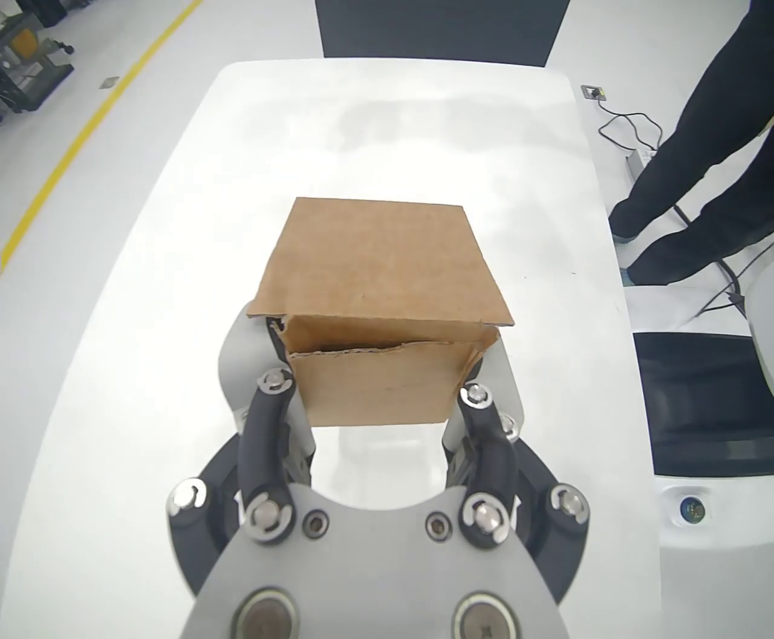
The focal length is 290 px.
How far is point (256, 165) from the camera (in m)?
0.39
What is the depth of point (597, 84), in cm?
151.9
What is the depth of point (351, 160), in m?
0.39
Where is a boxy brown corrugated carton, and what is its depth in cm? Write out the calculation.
Location: (388, 298)
Edge pixels: (248, 309), (512, 320)
Span in the image = √((512 - 248)² + (320 - 309)²) = 264 px
Actual span ≈ 8.2 cm
Depth = focal length × actual span / span in the image = 290 × 8.2 / 264 = 9.0 cm
